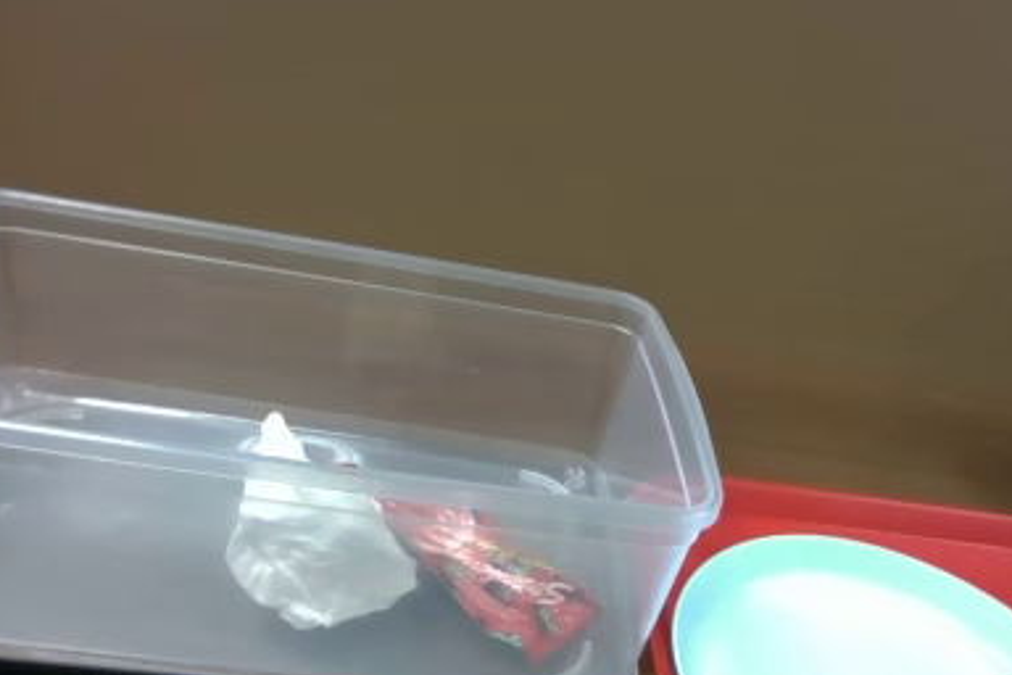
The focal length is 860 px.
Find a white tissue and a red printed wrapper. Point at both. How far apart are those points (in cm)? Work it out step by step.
White tissue: pixel (320, 562), depth ~ 26.9 cm
Red printed wrapper: pixel (525, 602), depth ~ 28.1 cm
Offset across the image ~ 6.6 cm
Depth offset = 28.1 - 26.9 = 1.2 cm
Straight-line distance = sqrt(offset across the image**2 + depth offset**2) = sqrt(6.6**2 + 1.2**2) = 6.7 cm
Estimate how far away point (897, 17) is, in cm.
53.5
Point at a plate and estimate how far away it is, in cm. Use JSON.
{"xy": [847, 652], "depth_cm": 37.3}
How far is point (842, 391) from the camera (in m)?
0.638
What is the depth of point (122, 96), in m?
0.529
